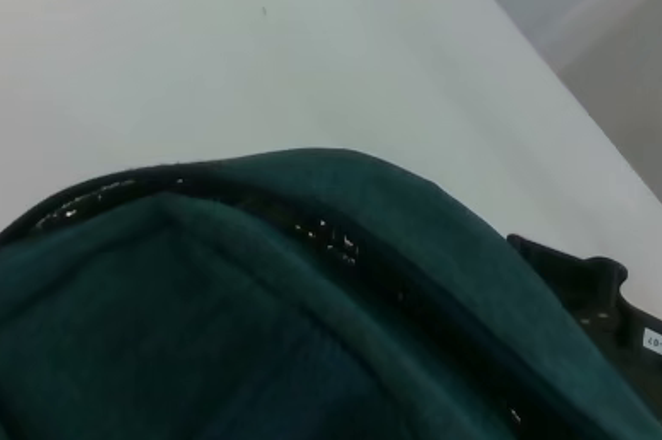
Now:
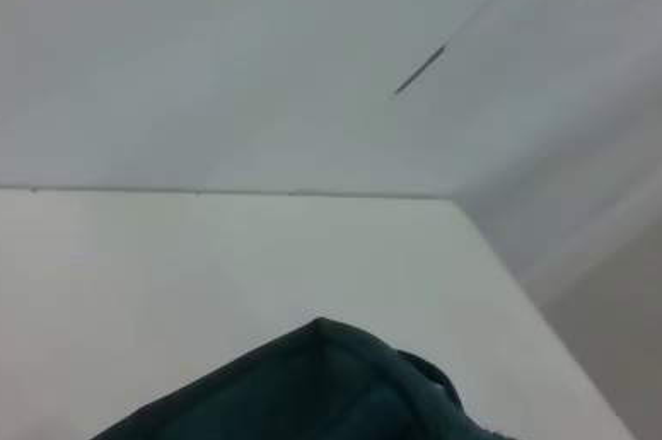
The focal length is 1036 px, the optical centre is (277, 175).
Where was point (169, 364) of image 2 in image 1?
[146, 126]
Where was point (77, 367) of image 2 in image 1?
[45, 131]
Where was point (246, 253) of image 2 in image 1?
[227, 14]
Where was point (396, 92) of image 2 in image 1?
out of view
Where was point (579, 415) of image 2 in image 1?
[586, 167]
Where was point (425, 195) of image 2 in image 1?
out of view
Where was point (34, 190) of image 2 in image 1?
out of view
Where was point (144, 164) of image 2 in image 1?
out of view
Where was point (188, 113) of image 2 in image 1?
out of view
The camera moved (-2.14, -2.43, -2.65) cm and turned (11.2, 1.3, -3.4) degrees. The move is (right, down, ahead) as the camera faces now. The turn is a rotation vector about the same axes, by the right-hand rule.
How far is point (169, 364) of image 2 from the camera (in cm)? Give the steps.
Match in image 1: (146, 126)
Lens distortion: small
With the camera's turn undone = (146, 126) rotated by (-11.2, -1.3, 3.4) degrees = (118, 321)
Parallax in x = 118 − 169 = -51 px
Pixels from centre = 118 − 277 = -159 px
Depth = (focal length × move right − pixels from centre × move ahead) ÷ parallax = (1036 × (-2.14) − (-159) × (-2.65)) ÷ (-51) = (-2217.04 − 421.35) ÷ (-51) = -2638.39 ÷ (-51) = 51.7 cm
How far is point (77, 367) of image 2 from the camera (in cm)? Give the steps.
Match in image 1: (45, 131)
Lens distortion: small
With the camera's turn undone = (45, 131) rotated by (-11.2, -1.3, 3.4) degrees = (15, 320)
Parallax in x = 15 − 77 = -62 px
Pixels from centre = 15 − 277 = -262 px
Depth = (focal length × move right − pixels from centre × move ahead) ÷ parallax = (1036 × (-2.14) − (-262) × (-2.65)) ÷ (-62) = (-2217.04 − 694.3) ÷ (-62) = -2911.34 ÷ (-62) = 47.0 cm
